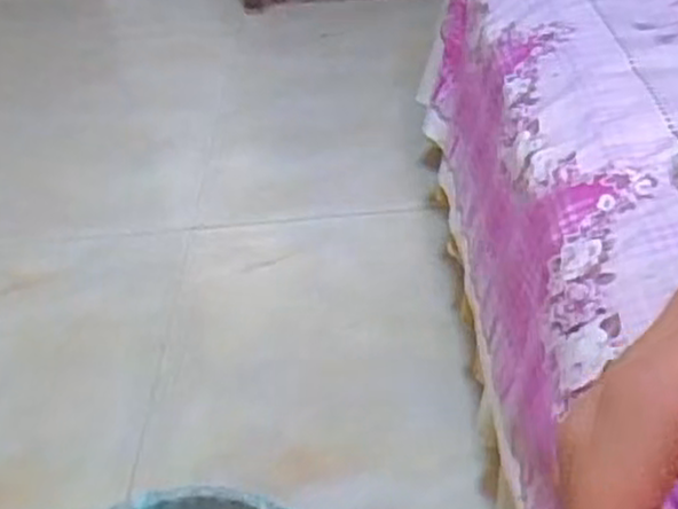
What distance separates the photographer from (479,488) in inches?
44.83

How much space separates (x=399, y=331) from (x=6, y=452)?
56.2cm

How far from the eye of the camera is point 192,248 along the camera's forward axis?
5.254 feet

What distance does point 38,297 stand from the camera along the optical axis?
5.168 ft

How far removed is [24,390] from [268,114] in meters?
0.826

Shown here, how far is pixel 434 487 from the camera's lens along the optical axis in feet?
3.822

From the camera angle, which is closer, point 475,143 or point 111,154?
point 475,143

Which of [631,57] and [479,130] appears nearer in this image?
[631,57]

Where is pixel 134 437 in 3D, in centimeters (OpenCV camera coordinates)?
(-27.5, 25.6, 133.0)

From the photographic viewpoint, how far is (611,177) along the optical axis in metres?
0.852

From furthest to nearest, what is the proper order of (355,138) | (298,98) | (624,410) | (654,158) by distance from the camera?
(298,98) → (355,138) → (654,158) → (624,410)

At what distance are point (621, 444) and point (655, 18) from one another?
1.082 meters

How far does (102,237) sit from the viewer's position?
1.675 meters

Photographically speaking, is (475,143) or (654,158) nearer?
(654,158)

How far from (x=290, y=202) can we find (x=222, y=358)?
0.394 m

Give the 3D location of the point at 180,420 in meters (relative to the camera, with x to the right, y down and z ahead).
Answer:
(-0.215, 0.236, 1.337)

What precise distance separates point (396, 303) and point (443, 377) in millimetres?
170

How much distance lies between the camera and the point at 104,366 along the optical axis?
1.443 meters

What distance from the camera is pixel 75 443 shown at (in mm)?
1331

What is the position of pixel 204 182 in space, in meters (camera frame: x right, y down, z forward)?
(-0.250, -0.143, 1.798)

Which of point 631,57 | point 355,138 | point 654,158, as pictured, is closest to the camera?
point 654,158

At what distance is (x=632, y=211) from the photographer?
31.93 inches

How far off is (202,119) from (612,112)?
1.226 meters
